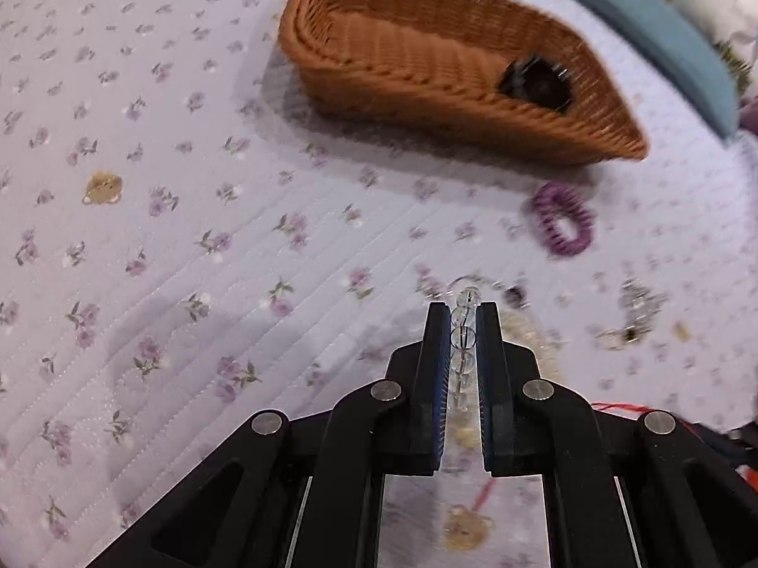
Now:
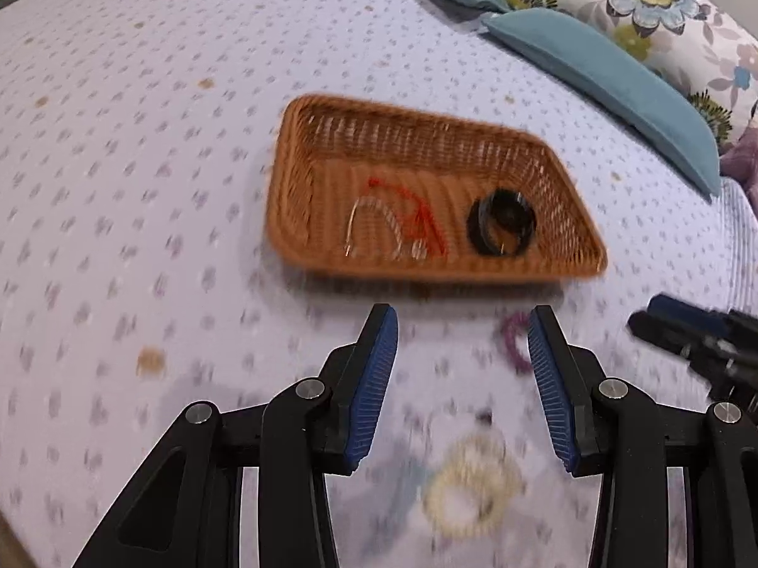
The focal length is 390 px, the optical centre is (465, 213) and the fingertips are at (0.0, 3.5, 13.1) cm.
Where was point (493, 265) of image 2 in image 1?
[534, 112]
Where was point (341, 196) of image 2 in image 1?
[363, 40]
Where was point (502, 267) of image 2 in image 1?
[543, 117]
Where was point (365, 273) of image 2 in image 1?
[387, 100]
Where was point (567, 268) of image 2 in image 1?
[608, 142]
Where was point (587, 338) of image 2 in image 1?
[623, 231]
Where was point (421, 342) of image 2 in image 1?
[441, 200]
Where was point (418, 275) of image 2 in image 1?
[450, 109]
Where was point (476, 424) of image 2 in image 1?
[505, 305]
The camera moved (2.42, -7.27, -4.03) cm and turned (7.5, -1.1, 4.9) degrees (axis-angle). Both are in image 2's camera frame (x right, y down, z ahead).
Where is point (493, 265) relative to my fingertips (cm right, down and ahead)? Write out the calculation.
Match in image 1: (534, 112)
Lens distortion: small
With the camera's turn undone = (534, 112) rotated by (-7.5, 1.1, -4.9) degrees = (533, 159)
Parallax in y = 159 - 265 = -106 px
Pixels from centre = 159 - 213 = -54 px
Depth = (focal length · move down - pixels from centre · move ahead) / parallax = (390 · (-7.27) - (-54) · (-4.03)) / (-106) = (-2835.3 - 217.62) / (-106) = -3052.92 / (-106) = 28.8 cm
Right of the camera = (x - centre x) · depth / focal length = (493 - 465) · 28.8 / 390 = 2.1 cm
Down from the camera = (y - centre y) · depth / focal length = (265 - 213) · 28.8 / 390 = 3.8 cm
Offset = (right, down, depth) - fingertips = (2.1, 3.8, 28.8) - (0.0, 3.5, 13.1) = (2.1, 0.3, 15.7) cm
Between the fingers? no
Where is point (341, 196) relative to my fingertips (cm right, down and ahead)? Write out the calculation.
Match in image 1: (363, 40)
Lens distortion: too large to triangulate
Depth by eye ≈ 33.3 cm
Right of the camera ≈ -11.0 cm
Down from the camera ≈ -1.5 cm
Offset = (right, down, depth) - fingertips = (-11.0, -1.5, 33.3) - (0.0, 3.5, 13.1) = (-11.0, -5.0, 20.2) cm
Between the fingers? no
